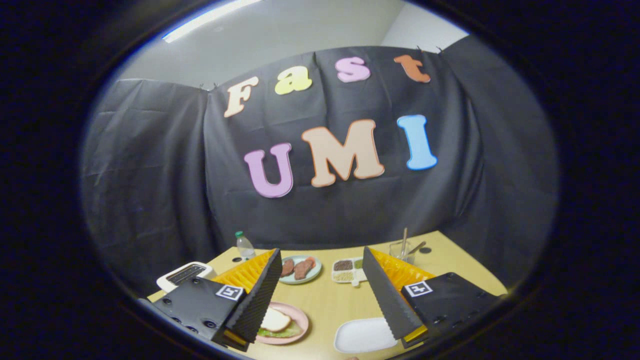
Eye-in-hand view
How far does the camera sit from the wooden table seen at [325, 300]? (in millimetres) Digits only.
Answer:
396
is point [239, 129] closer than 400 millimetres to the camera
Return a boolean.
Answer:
False
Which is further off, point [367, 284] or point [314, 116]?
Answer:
point [314, 116]
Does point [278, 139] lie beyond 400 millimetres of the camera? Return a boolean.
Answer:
True
